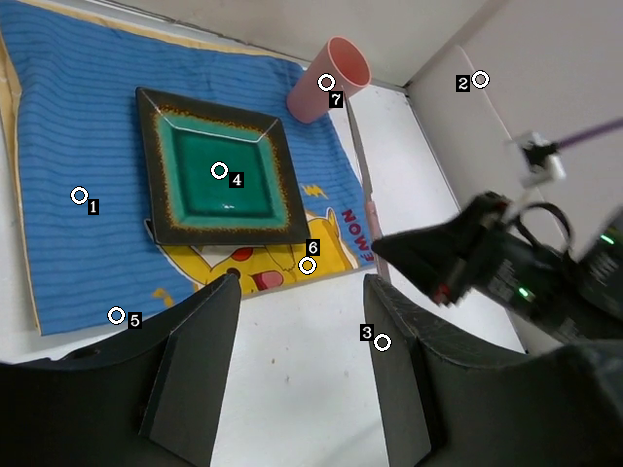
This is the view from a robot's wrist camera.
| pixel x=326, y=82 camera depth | 0.559m |
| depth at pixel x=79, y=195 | 0.380m |
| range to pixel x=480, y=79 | 0.850m |
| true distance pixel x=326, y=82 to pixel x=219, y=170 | 0.212m |
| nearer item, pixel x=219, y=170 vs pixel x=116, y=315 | pixel x=116, y=315 |
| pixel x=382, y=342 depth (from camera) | 0.110m |
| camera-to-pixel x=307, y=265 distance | 0.514m |
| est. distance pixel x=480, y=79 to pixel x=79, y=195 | 0.833m |
